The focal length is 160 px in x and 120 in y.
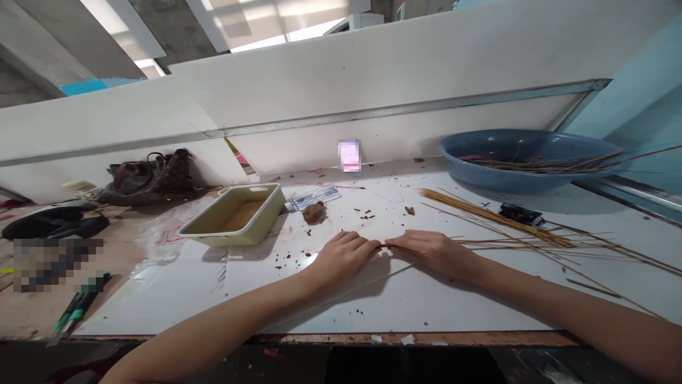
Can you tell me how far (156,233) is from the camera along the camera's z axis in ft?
1.421

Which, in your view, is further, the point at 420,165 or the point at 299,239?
the point at 420,165

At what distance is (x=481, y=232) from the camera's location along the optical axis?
0.382m

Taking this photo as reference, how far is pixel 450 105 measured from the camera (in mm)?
519

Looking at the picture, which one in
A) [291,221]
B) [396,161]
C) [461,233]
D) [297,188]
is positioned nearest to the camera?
[461,233]

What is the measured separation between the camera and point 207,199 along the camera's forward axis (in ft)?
1.874

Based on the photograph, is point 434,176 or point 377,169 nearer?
point 434,176

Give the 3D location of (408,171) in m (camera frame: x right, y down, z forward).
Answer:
(0.285, -0.106, 0.663)

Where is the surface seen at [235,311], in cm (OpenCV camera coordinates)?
(-15.9, 24.8, 25.7)

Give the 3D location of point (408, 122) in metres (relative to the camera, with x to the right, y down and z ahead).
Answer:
(0.253, -0.331, 0.588)

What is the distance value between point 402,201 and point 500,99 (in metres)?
0.528

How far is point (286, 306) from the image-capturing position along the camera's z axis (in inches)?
10.54

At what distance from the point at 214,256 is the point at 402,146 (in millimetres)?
809

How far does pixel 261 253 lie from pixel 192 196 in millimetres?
586

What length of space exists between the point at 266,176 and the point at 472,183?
86.7 centimetres

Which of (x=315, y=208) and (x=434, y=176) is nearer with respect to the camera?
(x=315, y=208)

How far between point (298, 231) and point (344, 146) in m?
0.437

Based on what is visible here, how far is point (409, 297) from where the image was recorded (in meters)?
0.287

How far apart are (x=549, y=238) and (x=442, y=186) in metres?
0.273

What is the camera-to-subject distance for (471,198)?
487 mm

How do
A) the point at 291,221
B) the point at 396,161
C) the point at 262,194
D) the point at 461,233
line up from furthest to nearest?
the point at 396,161 > the point at 262,194 > the point at 291,221 > the point at 461,233

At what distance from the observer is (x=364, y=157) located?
2.443ft

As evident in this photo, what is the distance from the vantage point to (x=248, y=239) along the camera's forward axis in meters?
0.406
